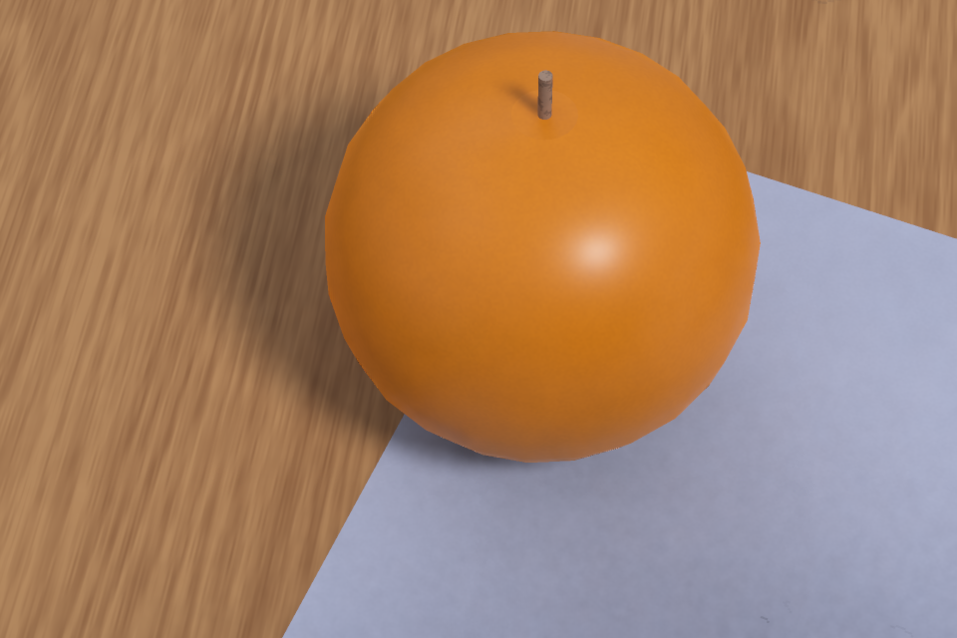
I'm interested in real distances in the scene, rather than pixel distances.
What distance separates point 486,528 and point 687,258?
74 mm

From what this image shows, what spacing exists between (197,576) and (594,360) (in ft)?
0.305

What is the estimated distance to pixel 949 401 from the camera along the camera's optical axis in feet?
1.499

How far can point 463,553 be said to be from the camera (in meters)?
0.437

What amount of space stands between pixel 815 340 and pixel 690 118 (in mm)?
75

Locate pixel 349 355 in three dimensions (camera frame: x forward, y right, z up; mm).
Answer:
(465, -27, -7)

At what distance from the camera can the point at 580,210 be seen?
39.3 cm

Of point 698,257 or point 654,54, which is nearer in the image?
point 698,257

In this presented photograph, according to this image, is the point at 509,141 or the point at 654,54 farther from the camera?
the point at 654,54

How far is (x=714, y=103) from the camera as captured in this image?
0.505m

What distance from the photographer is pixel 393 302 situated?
0.403 metres

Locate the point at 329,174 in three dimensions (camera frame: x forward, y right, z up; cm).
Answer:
(49.3, -3.3, 3.1)

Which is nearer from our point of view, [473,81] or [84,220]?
[473,81]

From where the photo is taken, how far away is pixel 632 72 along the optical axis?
0.414 m

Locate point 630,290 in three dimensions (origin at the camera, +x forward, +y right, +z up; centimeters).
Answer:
(39.5, 2.7, 0.5)

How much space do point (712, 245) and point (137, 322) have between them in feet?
0.431

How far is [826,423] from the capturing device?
1.489 feet

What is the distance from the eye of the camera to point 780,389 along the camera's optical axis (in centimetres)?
45.9

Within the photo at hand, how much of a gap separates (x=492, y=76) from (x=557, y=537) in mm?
92

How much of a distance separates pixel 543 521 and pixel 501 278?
67 millimetres

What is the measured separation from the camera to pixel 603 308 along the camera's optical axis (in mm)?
394
